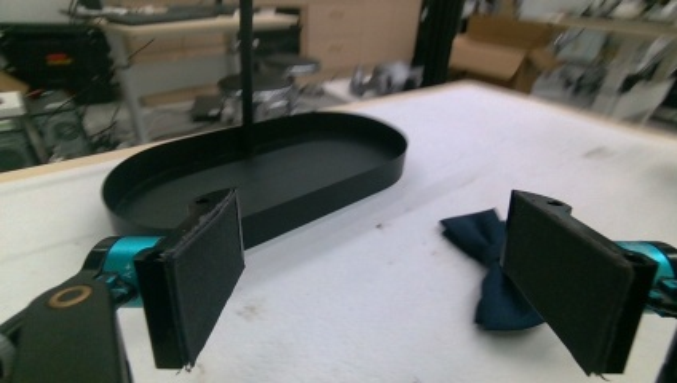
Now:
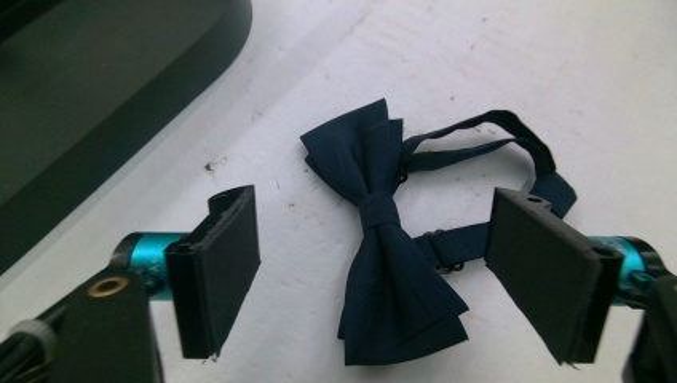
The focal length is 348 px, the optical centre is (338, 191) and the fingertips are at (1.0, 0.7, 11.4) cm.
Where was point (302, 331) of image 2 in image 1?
[446, 316]
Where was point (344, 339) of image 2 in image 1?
[478, 323]
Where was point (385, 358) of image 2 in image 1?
[511, 324]
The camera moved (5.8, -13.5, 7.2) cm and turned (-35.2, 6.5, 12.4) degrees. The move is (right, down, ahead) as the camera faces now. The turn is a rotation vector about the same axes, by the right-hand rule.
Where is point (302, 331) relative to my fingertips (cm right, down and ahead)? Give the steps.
In image 1: (446, 316)
Lens distortion: small
Without the rotation = (446, 316) rotated by (35.2, -6.5, -12.4) degrees = (403, 75)
Shift in y = 75 - 331 = -256 px
Pixels from centre = 75 - 191 = -116 px
Depth = (focal length * move down - pixels from centre * move ahead) / shift = (348 * (-13.5) - (-116) * 7.2) / (-256) = (-4698 - (-835.2)) / (-256) = -3862.8 / (-256) = 15.1 cm
Right of the camera = (x - centre x) * depth / focal length = (302 - 338) * 15.1 / 348 = -1.6 cm
Down from the camera = (y - centre y) * depth / focal length = (331 - 191) * 15.1 / 348 = 6.1 cm
From the fingertips = (right, down, depth) - fingertips = (-1.6, 6.1, 15.1) - (1.0, 0.7, 11.4) = (-2.6, 5.4, 3.7) cm
Between the fingers? no
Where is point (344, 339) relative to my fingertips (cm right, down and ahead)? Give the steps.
In image 1: (478, 323)
Lens distortion: small
Without the rotation = (478, 323) rotated by (35.2, -6.5, -12.4) degrees = (432, 74)
Shift in y = 74 - 339 = -265 px
Pixels from centre = 74 - 191 = -117 px
Depth = (focal length * move down - pixels from centre * move ahead) / shift = (348 * (-13.5) - (-117) * 7.2) / (-265) = (-4698 - (-842.4)) / (-265) = -3855.6 / (-265) = 14.5 cm
Right of the camera = (x - centre x) * depth / focal length = (344 - 338) * 14.5 / 348 = 0.2 cm
Down from the camera = (y - centre y) * depth / focal length = (339 - 191) * 14.5 / 348 = 6.2 cm
From the fingertips = (right, down, depth) - fingertips = (0.2, 6.2, 14.5) - (1.0, 0.7, 11.4) = (-0.8, 5.5, 3.1) cm
Between the fingers? no
